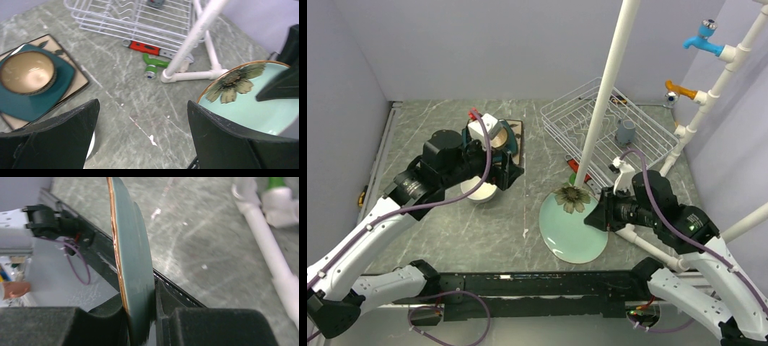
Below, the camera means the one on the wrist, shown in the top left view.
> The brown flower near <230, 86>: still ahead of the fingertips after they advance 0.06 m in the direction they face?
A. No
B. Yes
B. Yes
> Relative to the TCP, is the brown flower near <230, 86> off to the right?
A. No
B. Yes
B. Yes
